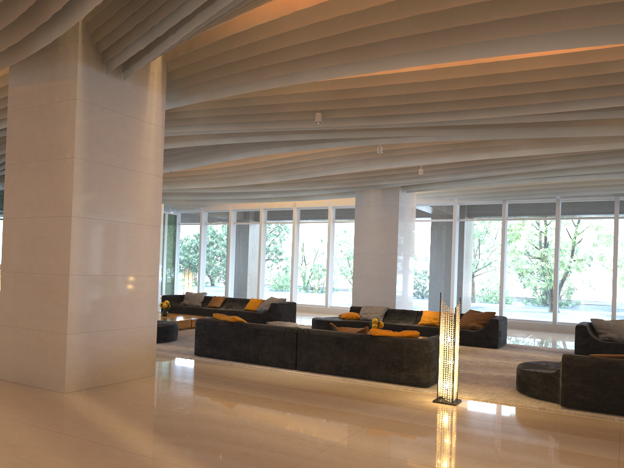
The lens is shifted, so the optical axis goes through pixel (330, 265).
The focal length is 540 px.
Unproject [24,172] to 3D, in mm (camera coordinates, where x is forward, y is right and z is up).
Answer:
(6149, -3483, 1052)

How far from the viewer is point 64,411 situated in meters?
5.02

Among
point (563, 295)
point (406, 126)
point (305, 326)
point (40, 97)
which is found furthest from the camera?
point (563, 295)

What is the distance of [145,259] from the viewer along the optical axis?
6613 millimetres

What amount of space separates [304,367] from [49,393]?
3.07 metres

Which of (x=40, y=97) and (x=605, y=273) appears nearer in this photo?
(x=40, y=97)

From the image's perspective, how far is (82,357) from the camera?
5883mm

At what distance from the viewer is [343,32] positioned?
5.52 metres

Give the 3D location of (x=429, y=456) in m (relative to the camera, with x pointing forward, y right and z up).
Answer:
(4.12, 0.75, -1.46)

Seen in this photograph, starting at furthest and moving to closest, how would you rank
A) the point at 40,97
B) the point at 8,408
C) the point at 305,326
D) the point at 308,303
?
the point at 308,303 > the point at 305,326 > the point at 40,97 > the point at 8,408

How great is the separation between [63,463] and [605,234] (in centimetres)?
1368

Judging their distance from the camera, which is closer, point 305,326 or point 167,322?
point 167,322

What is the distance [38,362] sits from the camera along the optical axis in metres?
5.94

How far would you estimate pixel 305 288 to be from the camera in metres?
18.2

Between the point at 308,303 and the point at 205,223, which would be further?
the point at 205,223

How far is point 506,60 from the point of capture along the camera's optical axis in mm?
6459

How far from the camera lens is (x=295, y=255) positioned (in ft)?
60.0

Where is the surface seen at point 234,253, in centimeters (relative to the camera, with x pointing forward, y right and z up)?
(1972, -352, 42)

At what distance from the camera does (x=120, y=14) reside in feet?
17.4

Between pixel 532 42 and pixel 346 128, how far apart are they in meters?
3.37

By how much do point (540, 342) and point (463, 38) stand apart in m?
8.37

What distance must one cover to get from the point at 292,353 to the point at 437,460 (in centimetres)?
361

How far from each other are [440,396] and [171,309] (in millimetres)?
9954
